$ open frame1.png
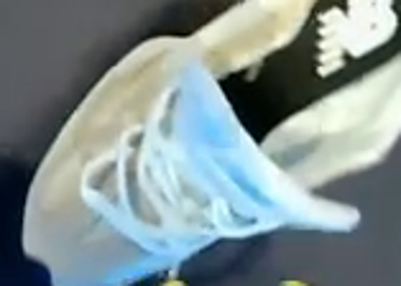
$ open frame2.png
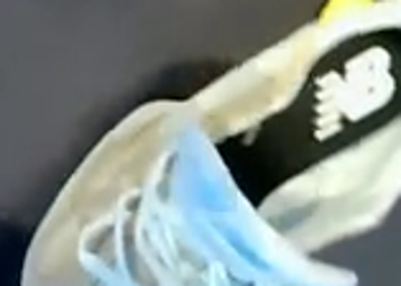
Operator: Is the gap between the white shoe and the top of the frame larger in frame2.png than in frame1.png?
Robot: yes
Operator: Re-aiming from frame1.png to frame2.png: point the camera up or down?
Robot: up
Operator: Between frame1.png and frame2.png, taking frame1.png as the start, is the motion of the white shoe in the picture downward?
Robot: yes
